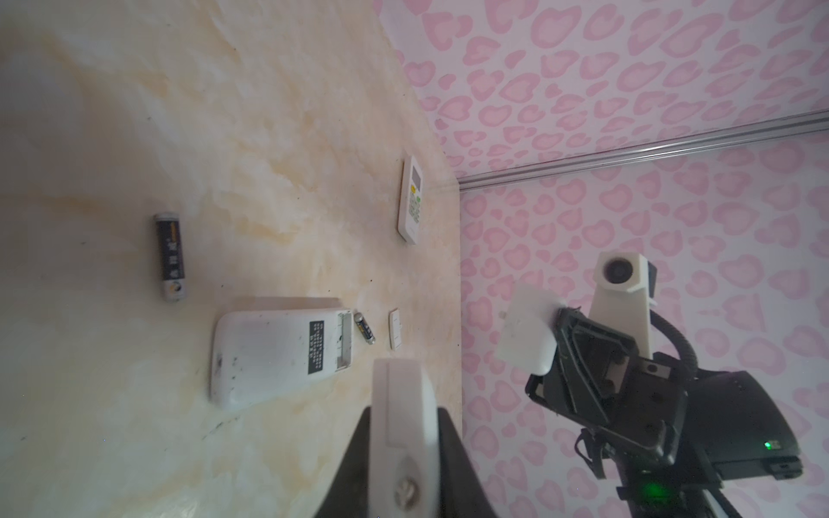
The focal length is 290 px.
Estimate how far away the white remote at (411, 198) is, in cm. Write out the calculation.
Real size ≈ 13.5 cm
Endpoints: (407, 241), (415, 158)
Size in pixels = √((415 - 407)² + (241 - 158)²) = 83 px
Distance = focal length · real size / size in pixels = 290 · 13.5 / 83 = 47.2 cm
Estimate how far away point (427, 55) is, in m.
0.52
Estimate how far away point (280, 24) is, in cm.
24.1
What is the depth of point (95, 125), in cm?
13.2
